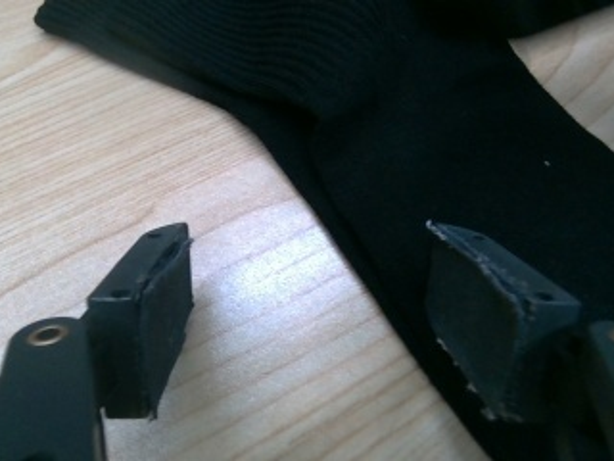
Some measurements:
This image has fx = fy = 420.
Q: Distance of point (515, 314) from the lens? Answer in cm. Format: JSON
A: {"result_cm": 6.9}
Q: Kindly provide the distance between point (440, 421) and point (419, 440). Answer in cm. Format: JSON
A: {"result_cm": 0.7}
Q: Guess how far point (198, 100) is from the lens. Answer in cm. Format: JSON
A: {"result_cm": 14.3}
